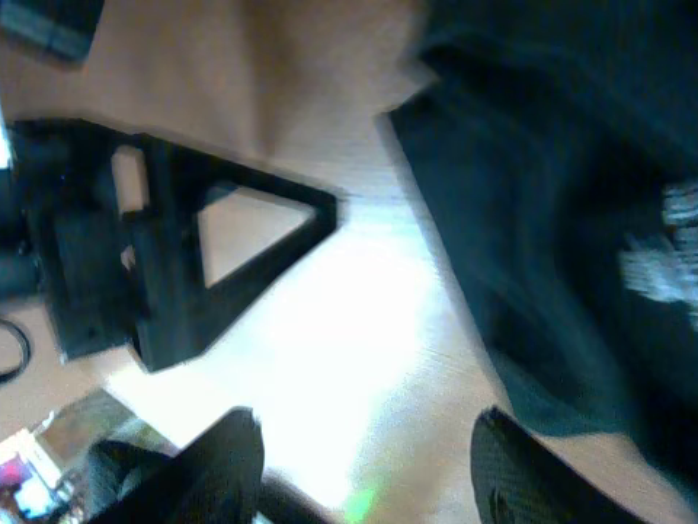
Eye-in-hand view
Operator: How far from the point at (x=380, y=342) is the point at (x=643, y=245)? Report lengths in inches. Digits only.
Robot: 5.7
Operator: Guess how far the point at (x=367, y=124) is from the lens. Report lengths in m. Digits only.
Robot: 0.205
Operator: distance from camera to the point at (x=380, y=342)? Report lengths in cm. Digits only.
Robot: 26.1
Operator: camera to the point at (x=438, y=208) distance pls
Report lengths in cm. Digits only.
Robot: 19.7
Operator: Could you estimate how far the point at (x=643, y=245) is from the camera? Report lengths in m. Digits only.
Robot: 0.153
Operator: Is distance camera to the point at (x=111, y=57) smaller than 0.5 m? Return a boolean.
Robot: true
